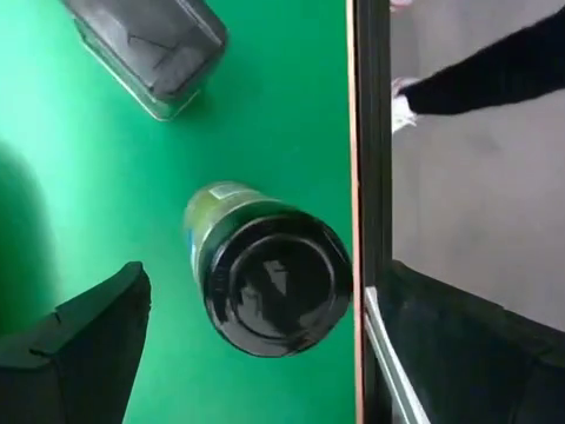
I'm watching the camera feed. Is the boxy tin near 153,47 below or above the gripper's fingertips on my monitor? above
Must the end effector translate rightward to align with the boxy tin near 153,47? nope
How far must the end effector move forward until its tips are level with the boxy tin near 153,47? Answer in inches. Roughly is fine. 1 in
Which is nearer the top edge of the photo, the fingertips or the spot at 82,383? the fingertips
